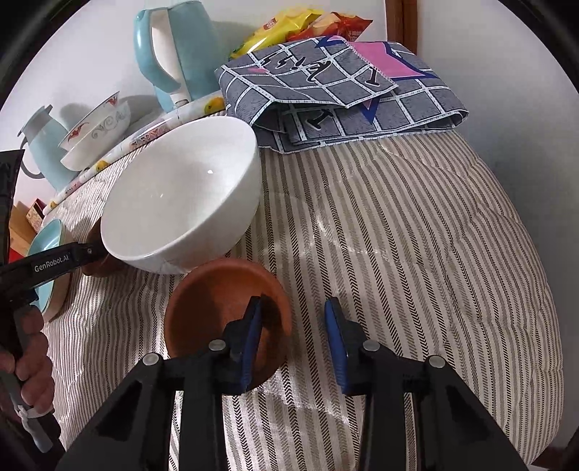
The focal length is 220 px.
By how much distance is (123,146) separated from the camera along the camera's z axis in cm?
26.0

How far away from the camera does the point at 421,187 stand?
0.514 ft

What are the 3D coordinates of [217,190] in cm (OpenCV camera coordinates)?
(-5.8, -4.2, 15.5)

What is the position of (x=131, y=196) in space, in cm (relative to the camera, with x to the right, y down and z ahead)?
(-12.7, -3.9, 13.6)

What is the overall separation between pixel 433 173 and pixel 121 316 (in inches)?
11.80

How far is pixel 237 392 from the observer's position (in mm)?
61

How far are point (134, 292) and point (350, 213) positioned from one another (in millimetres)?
186

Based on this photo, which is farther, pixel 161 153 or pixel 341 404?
pixel 161 153

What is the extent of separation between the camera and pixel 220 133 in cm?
14.2

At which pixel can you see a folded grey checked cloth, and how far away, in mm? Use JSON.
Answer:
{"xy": [344, 90], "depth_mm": 189}

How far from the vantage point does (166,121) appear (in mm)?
252

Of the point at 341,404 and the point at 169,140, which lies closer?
the point at 341,404

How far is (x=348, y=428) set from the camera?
90 mm

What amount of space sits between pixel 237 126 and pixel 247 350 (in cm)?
13.4

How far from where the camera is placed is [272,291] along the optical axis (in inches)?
4.16

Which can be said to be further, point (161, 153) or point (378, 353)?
point (161, 153)

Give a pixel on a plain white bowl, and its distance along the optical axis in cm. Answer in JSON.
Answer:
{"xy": [180, 202], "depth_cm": 16.0}

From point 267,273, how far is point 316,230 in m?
0.056

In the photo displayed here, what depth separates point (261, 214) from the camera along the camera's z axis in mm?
164
